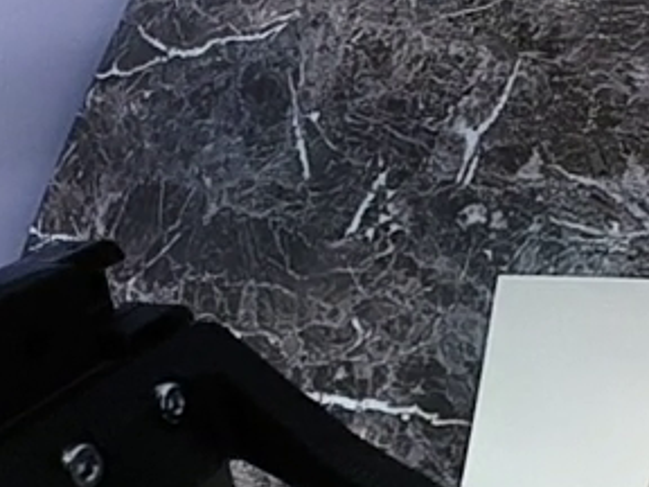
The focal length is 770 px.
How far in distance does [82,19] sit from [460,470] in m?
0.618

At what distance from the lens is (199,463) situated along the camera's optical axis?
0.420ft

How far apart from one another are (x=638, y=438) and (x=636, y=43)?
0.579 feet

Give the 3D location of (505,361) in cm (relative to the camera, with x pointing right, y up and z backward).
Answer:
(7.8, -5.0, -32.3)

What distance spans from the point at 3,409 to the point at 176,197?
43.6cm

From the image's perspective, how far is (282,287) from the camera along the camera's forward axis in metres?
0.439

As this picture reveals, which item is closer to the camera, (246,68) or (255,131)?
(255,131)

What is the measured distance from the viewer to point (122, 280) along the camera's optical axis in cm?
56.7

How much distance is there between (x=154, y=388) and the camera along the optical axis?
12.4 centimetres

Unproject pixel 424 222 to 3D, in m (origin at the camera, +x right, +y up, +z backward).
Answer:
(0.050, 0.011, -0.381)

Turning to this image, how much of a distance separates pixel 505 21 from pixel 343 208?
13.3 centimetres

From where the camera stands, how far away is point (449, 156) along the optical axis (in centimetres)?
38.3

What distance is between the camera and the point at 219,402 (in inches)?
5.13

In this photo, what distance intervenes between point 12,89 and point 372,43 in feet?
1.426

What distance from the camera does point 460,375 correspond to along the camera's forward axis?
0.340 m

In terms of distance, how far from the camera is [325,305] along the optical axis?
41.1 centimetres

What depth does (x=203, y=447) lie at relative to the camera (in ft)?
0.424

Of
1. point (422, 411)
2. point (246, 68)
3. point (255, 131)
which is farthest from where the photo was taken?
point (246, 68)

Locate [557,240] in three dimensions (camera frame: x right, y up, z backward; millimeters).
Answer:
(101, 2, -326)

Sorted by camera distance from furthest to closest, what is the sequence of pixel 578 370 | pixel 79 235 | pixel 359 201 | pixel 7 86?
pixel 7 86, pixel 79 235, pixel 359 201, pixel 578 370

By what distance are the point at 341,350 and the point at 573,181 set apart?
0.479 ft

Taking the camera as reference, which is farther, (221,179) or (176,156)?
(176,156)

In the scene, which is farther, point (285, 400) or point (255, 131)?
point (255, 131)
